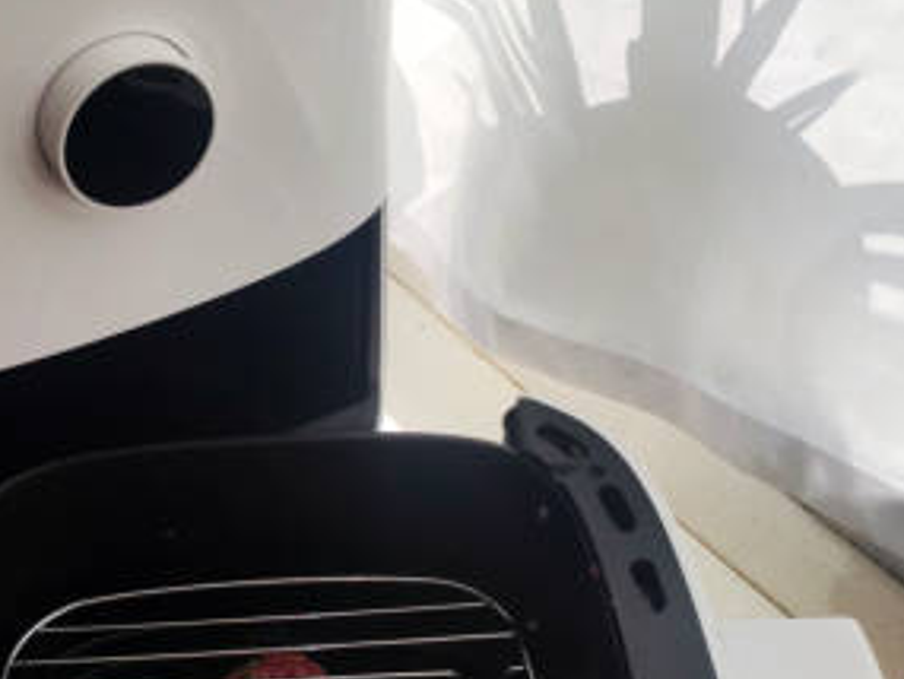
> Can you tell whether the round dial is broader than 9.8 centimeters?
No
